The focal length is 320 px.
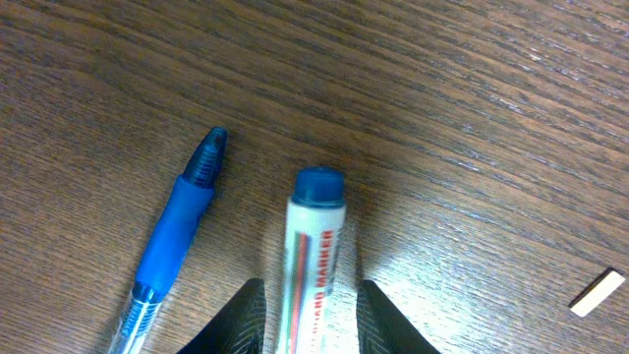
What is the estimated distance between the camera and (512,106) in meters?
0.088

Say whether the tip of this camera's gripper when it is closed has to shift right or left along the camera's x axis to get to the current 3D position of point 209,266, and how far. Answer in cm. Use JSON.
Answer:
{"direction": "left", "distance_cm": 3.3}

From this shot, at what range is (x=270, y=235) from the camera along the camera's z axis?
100 mm

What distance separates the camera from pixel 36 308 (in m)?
0.111

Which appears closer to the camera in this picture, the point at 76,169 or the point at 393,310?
the point at 393,310

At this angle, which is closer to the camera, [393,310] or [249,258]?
[393,310]

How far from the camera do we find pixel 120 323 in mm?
100

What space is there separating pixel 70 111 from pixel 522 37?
131mm

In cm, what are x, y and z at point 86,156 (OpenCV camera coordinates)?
(-7.0, -0.6, 9.8)

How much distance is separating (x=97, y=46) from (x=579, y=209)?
14.8 cm

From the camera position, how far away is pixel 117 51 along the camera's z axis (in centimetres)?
9.1

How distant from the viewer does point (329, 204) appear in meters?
0.084

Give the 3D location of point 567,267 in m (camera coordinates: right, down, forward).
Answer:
(0.078, 0.028, 0.096)

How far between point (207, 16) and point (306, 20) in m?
0.027

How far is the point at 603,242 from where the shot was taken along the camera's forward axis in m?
0.094

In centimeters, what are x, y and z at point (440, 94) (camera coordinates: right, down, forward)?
(3.6, -2.3, 8.8)

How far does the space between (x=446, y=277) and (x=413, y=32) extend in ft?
0.240

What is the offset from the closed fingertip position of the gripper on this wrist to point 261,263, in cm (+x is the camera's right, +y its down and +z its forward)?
(-1.6, -0.7, 0.7)

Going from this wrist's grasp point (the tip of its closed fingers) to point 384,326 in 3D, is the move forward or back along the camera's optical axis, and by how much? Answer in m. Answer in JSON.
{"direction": "back", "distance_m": 0.030}

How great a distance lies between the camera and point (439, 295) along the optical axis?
101mm

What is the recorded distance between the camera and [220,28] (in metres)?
0.088

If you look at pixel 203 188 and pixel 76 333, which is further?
pixel 76 333

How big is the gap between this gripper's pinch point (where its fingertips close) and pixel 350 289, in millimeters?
15

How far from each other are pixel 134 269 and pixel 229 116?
6.1 centimetres
